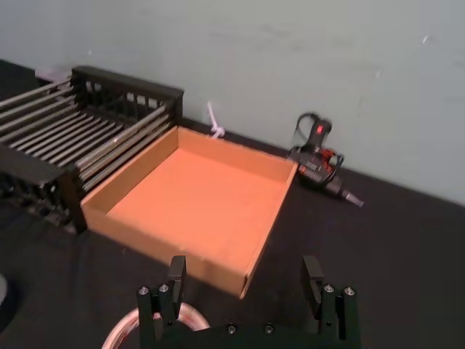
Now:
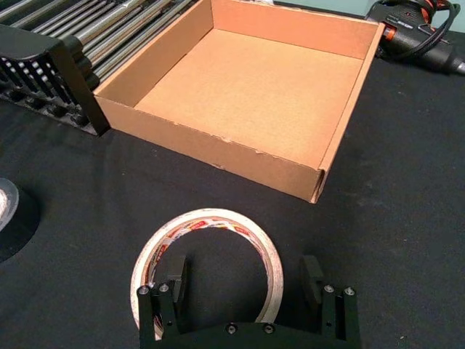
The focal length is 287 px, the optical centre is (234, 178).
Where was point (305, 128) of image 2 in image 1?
[240, 237]
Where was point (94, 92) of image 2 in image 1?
[81, 203]
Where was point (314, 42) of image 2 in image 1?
[252, 168]
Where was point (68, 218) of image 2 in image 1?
[44, 308]
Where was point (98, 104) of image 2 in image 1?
[82, 211]
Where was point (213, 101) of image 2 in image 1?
[173, 210]
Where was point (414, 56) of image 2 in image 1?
[318, 187]
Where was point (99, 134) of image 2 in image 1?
[77, 234]
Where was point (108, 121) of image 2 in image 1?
[87, 223]
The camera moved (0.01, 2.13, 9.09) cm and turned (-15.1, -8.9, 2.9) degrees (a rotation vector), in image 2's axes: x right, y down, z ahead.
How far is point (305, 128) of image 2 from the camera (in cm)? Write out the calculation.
Same point in image 1: (240, 237)
Lens distortion: small
With the camera's turn undone = (240, 237) rotated by (15.1, 8.9, -2.9) degrees = (286, 159)
Disparity in y = 159 - 128 = 31 px
Pixels from centre = 159 - 178 = -19 px
Depth = (focal length * move down - pixels from centre * move ahead) / disparity = (287 * 2.13 - (-19) * 9.09) / 31 = (611.31 - (-172.71)) / 31 = 784.02 / 31 = 25.3 cm
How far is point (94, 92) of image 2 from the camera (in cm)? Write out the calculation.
Same point in image 1: (81, 203)
Lens distortion: small
With the camera's turn undone = (81, 203) rotated by (15.1, 8.9, -2.9) degrees = (133, 134)
Disparity in y = 134 - 92 = 42 px
Pixels from centre = 134 - 178 = -44 px
Depth = (focal length * move down - pixels from centre * move ahead) / disparity = (287 * 2.13 - (-44) * 9.09) / 42 = (611.31 - (-399.96)) / 42 = 1011.27 / 42 = 24.1 cm
